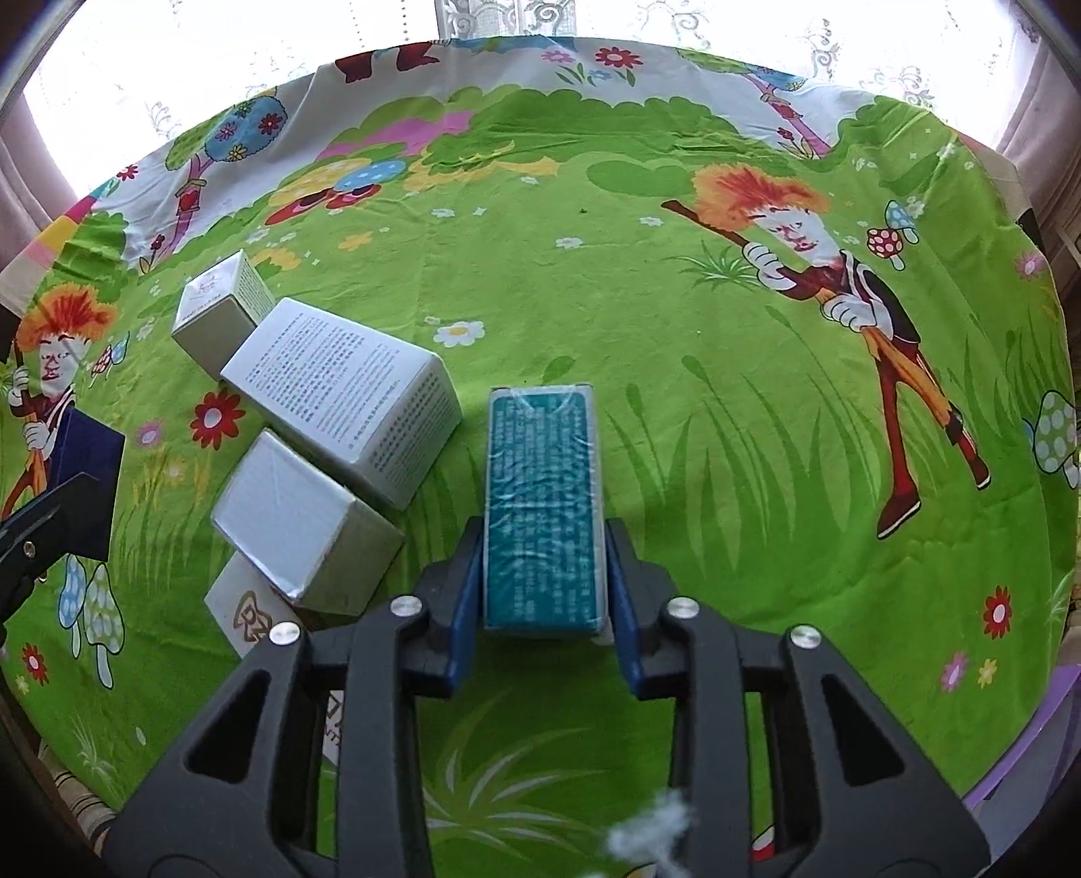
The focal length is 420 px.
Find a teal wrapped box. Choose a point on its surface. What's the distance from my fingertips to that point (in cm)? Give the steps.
Where the fingertips would meet: pixel (550, 534), depth ≈ 12.9 cm
Teal wrapped box: pixel (542, 473), depth ≈ 10.7 cm
Forward = object depth - fingertip depth = 10.7 - 12.9 = -2.2 cm
Right of the fingertips ≈ -0.2 cm
Down from the fingertips ≈ -2.2 cm
Straight-line distance = sqrt(forward^2 + right^2 + down^2) = sqrt((-2.2)^2 + (-0.2)^2 + (-2.2)^2) = 3.1 cm
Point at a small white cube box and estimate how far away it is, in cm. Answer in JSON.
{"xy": [220, 308], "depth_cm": 13.2}
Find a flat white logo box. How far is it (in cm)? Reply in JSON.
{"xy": [247, 615], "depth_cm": 9.8}
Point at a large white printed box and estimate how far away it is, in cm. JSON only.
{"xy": [345, 392], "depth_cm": 11.0}
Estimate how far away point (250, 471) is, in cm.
9.6
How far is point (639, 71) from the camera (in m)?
0.282
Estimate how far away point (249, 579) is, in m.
0.103
